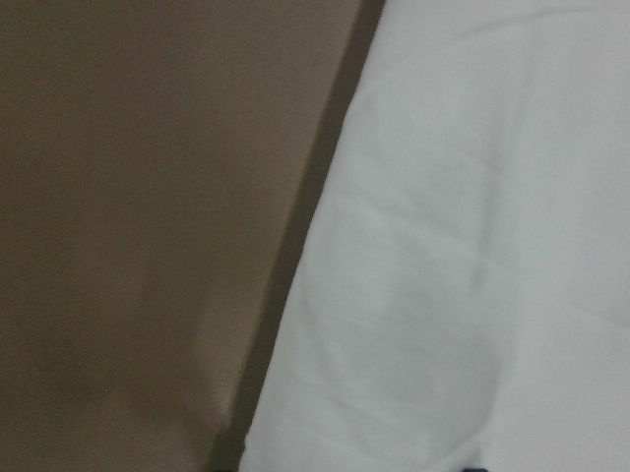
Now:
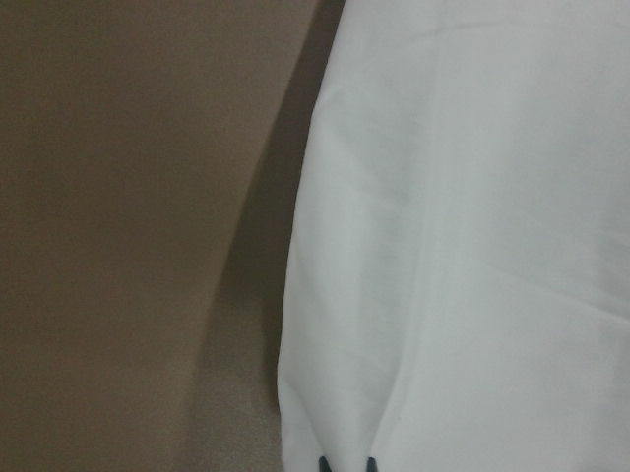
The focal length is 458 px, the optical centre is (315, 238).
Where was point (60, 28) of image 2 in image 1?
[65, 28]
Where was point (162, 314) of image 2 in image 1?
[181, 363]
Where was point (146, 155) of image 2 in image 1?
[164, 177]
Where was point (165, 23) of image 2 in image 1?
[188, 21]
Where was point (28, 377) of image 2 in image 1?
[25, 436]
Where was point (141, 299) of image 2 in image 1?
[156, 346]
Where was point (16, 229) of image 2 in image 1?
[12, 265]
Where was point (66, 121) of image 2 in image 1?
[71, 138]
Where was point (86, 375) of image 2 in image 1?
[92, 434]
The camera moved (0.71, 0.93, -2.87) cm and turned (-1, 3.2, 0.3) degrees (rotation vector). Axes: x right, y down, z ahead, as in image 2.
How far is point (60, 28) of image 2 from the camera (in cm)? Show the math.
Match in image 1: (65, 28)
Lens distortion: small
Without the rotation = (65, 28) rotated by (1, -3.2, -0.3) degrees = (27, 12)
Disparity in x = 27 - 60 = -33 px
Pixels from centre = 27 - 315 = -288 px
Depth = (focal length * move right - pixels from centre * move ahead) / disparity = (458 * 0.71 - (-288) * (-2.87)) / (-33) = (325.18 - 826.56) / (-33) = -501.38 / (-33) = 15.2 cm
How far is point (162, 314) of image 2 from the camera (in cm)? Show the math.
Match in image 1: (181, 363)
Lens distortion: small
Without the rotation = (181, 363) rotated by (1, -3.2, -0.3) degrees = (154, 357)
Disparity in y = 357 - 314 = 43 px
Pixels from centre = 357 - 238 = 119 px
Depth = (focal length * move down - pixels from centre * move ahead) / disparity = (458 * 0.93 - 119 * (-2.87)) / 43 = (425.94 - (-341.53)) / 43 = 767.47 / 43 = 17.8 cm
